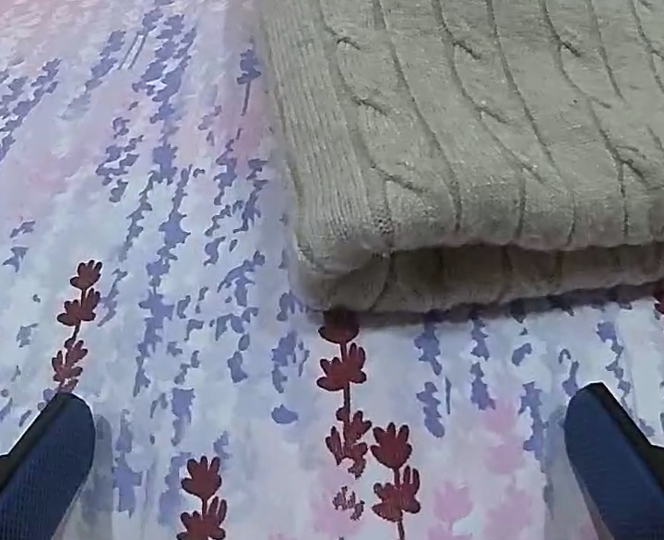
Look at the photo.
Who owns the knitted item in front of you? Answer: Can't tell from the photo.
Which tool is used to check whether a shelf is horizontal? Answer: A spirit level.
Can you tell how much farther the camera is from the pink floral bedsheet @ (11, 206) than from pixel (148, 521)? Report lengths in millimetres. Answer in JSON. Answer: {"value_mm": 48}
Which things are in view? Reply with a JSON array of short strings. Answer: ["folded cable-knit fabric", "floral printed cloth", "two gripper fingers"]
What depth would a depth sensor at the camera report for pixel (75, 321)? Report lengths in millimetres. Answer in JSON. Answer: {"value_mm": 127}
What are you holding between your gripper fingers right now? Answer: Nothing; the gripper is open.
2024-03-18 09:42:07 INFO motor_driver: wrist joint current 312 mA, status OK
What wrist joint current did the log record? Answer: 312 mA
